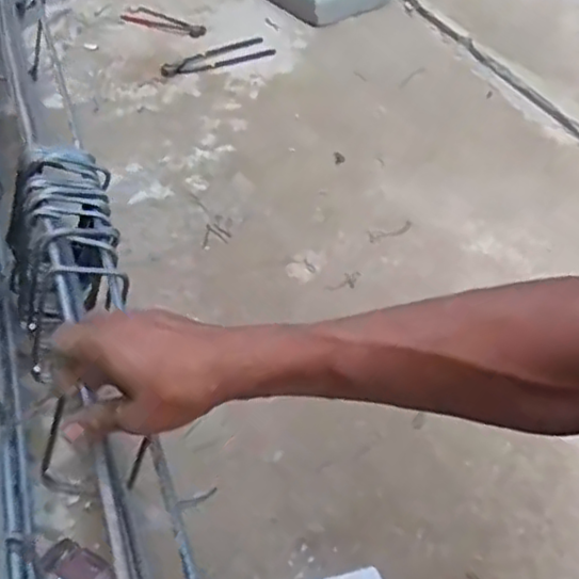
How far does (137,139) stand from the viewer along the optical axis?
1.115 meters

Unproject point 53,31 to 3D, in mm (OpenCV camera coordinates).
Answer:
(-466, -510, 1387)

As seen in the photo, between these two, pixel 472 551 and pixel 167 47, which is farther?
pixel 167 47

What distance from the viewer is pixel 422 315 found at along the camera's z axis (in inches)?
15.36

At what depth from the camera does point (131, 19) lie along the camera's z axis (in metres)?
1.416

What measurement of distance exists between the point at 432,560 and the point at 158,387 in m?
0.339

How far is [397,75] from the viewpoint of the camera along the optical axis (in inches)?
47.54

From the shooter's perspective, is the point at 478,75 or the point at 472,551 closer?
the point at 472,551

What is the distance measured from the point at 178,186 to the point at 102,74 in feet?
1.282

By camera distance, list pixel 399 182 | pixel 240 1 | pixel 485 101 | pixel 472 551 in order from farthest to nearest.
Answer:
pixel 240 1
pixel 485 101
pixel 399 182
pixel 472 551

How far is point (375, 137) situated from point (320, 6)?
0.399 m

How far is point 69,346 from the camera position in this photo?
44.8 centimetres

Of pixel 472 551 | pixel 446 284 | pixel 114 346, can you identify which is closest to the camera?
pixel 114 346

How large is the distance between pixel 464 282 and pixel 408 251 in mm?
78

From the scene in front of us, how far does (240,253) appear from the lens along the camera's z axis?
35.84 inches

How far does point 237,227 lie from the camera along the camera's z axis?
95.0 cm

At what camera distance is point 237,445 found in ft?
2.356

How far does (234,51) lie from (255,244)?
0.535m

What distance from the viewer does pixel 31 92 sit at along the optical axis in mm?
1073

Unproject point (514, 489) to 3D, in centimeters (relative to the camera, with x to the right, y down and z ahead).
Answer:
(20.9, 18.6, 67.5)

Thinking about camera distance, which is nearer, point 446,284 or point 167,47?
point 446,284

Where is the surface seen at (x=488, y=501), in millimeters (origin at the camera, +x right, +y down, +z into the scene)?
(184, 196, 671)

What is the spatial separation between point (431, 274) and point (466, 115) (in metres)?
0.356
